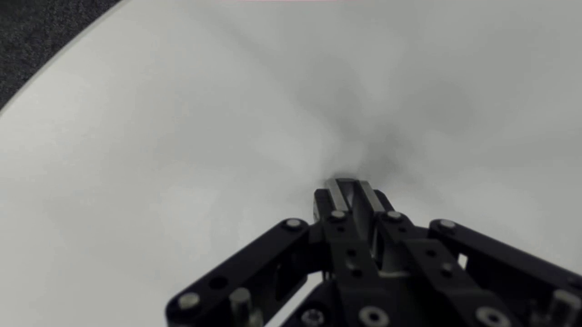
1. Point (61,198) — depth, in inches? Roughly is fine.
7
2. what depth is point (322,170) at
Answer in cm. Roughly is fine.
17
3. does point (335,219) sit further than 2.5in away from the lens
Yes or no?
Yes
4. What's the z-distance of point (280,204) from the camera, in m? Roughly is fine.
0.18
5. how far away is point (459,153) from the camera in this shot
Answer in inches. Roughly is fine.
6
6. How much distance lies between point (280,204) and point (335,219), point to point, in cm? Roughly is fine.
6
